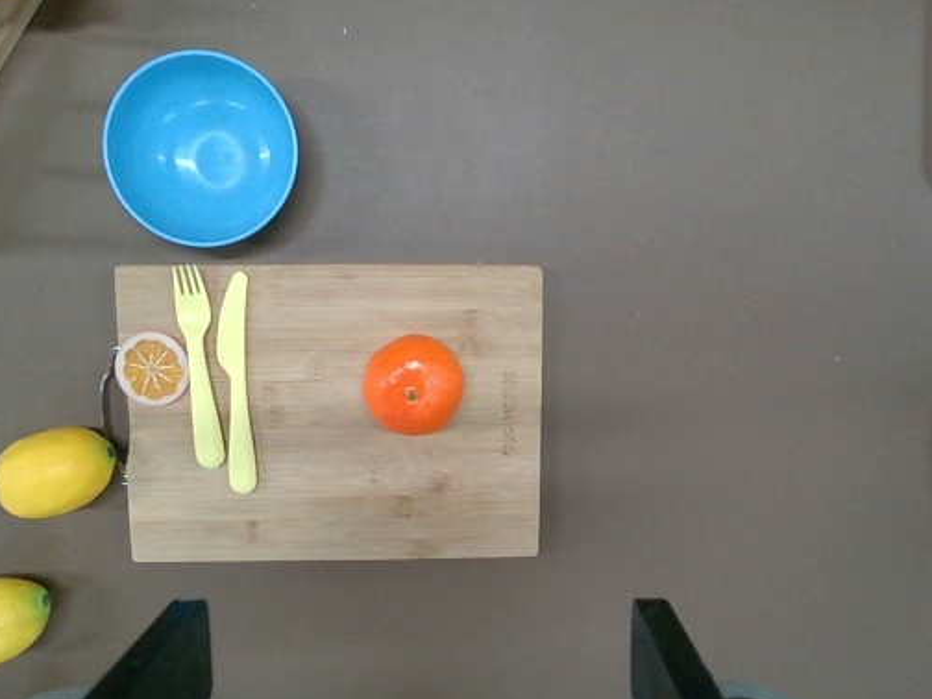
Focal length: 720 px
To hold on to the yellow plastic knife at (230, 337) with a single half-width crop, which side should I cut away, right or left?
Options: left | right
right
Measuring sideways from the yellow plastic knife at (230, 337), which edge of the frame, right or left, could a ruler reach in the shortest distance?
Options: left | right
left
